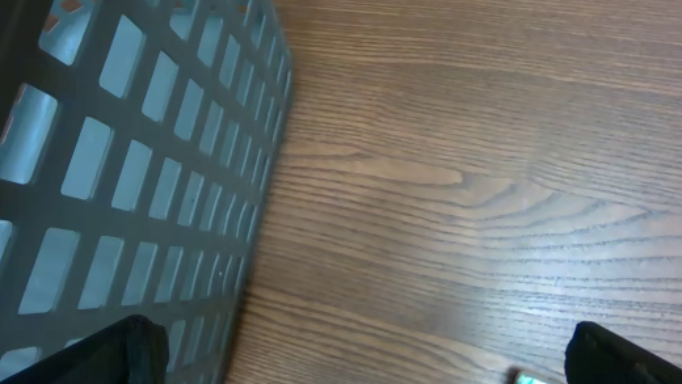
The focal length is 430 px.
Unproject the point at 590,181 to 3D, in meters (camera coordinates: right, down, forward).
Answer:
(0.183, -0.008, 0.302)

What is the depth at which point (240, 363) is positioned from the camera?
1.074ft

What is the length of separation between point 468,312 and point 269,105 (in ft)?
0.68

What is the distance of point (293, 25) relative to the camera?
0.38 meters

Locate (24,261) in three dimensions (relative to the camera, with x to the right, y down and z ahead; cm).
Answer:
(-9.3, 2.0, 12.8)

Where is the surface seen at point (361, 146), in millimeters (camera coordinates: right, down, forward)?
(17, -37, 345)

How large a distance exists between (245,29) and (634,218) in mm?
289

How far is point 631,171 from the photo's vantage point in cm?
29.7

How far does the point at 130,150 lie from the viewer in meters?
0.17

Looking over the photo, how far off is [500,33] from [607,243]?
0.600 ft

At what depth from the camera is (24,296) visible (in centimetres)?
13.1

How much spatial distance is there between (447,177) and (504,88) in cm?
8.5

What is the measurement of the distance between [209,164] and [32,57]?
0.390ft

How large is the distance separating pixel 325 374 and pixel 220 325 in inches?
3.32

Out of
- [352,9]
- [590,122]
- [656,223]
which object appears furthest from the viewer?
[352,9]

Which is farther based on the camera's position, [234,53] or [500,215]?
[500,215]

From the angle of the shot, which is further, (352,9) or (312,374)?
(352,9)

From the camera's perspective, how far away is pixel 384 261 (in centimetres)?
32.1

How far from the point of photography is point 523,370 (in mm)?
285

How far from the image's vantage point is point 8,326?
12.7cm

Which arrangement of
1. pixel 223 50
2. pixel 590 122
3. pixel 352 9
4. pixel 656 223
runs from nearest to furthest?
pixel 223 50, pixel 656 223, pixel 590 122, pixel 352 9

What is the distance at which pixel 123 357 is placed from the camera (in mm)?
87

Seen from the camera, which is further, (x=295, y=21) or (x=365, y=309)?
(x=295, y=21)
